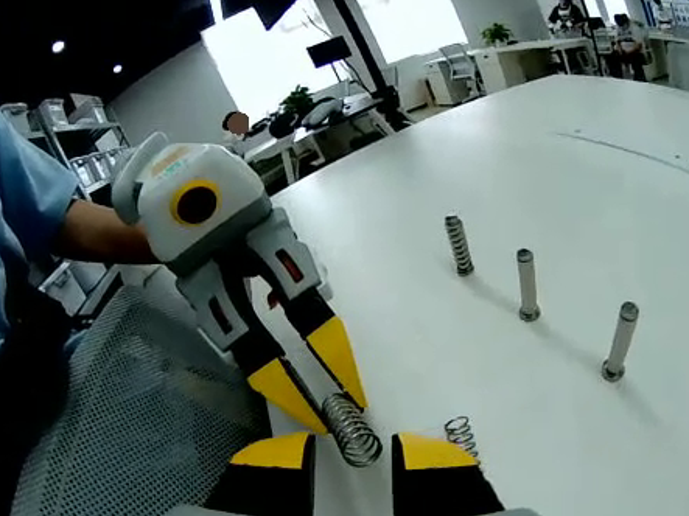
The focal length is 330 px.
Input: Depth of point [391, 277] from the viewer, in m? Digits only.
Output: 0.333
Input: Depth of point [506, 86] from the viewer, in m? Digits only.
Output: 3.012
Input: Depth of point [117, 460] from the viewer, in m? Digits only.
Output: 0.161
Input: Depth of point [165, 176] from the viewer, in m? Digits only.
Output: 0.148
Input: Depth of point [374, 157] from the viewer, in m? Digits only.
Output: 0.724
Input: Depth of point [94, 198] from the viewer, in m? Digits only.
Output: 1.817
